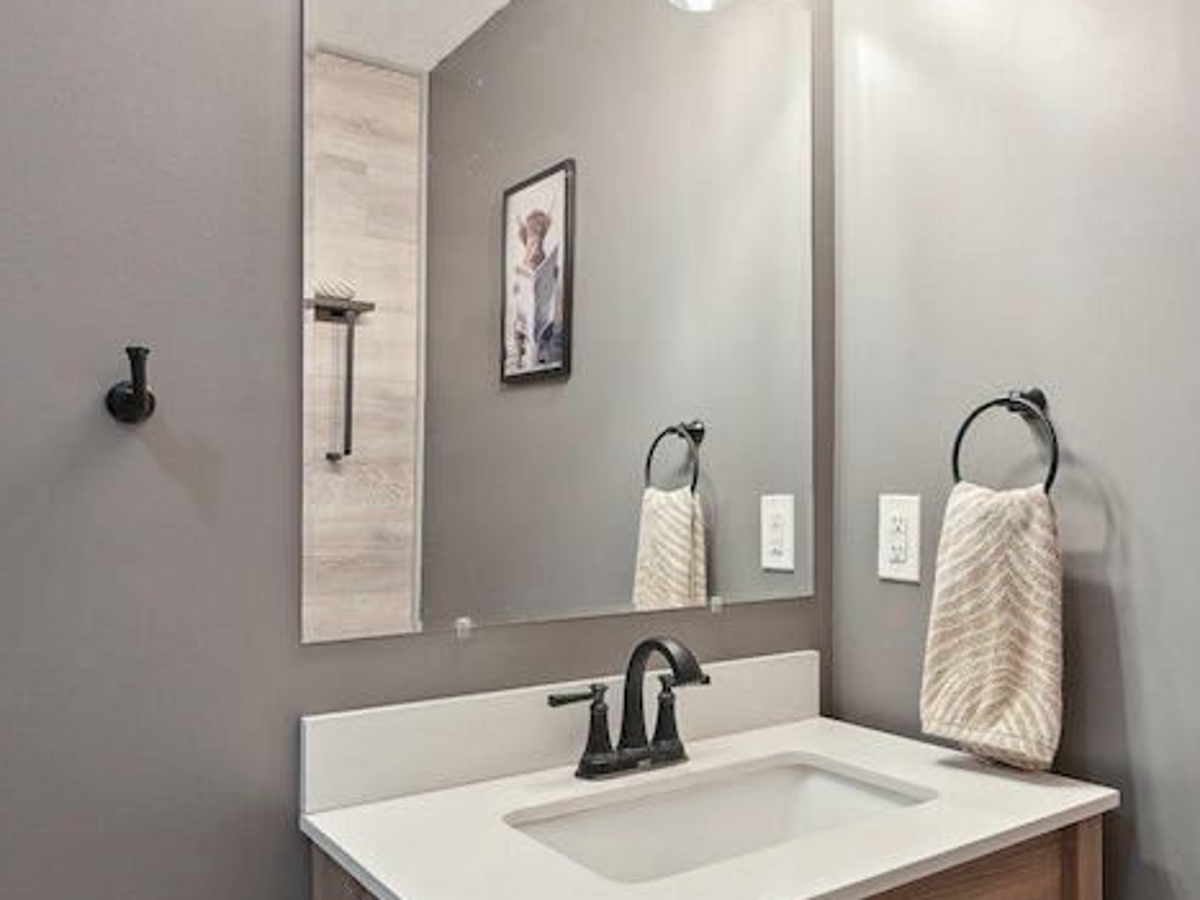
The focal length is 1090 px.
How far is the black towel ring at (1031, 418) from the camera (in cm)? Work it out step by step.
Endpoints: (951, 447), (1059, 447)
Physical size ≈ 14.4 cm
Size in the image = 1059 - 951 = 108 px
Distance from the camera = focal length * physical size / size in the image = 1090 * 14.4 / 108 = 145.3 cm
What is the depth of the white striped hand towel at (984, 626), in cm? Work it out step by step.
Endpoints: (998, 490), (991, 761)
Physical size ≈ 34.0 cm
Size in the image = sqrt((998 - 991)^2 + (761 - 490)^2) = 271 px
Distance from the camera = focal length * physical size / size in the image = 1090 * 34.0 / 271 = 136.8 cm
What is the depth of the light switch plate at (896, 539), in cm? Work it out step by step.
Endpoints: (901, 494), (901, 583)
Physical size ≈ 13.6 cm
Size in the image = 583 - 494 = 89 px
Distance from the camera = focal length * physical size / size in the image = 1090 * 13.6 / 89 = 166.6 cm
